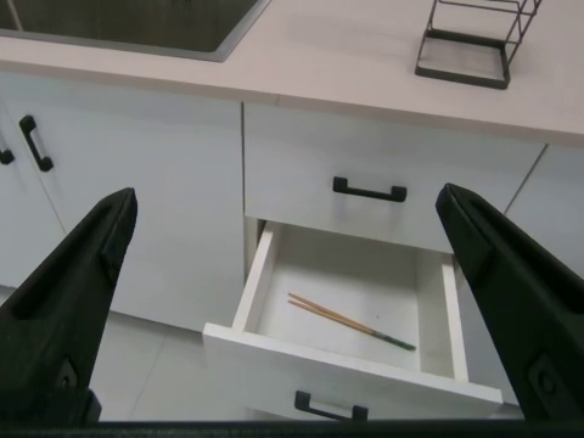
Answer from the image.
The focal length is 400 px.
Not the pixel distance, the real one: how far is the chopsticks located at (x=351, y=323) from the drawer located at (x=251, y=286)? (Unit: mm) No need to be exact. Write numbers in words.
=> two hundred twenty-eight millimetres
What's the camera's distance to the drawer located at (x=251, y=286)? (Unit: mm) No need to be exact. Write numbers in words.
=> six hundred nine millimetres
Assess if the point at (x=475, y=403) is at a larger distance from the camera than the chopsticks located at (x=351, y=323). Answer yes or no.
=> no
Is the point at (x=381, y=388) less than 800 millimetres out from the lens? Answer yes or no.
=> yes
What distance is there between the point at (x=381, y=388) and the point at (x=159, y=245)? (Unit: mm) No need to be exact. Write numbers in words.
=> four hundred seventy-five millimetres
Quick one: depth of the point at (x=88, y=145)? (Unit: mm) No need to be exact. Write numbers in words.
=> six hundred eighteen millimetres
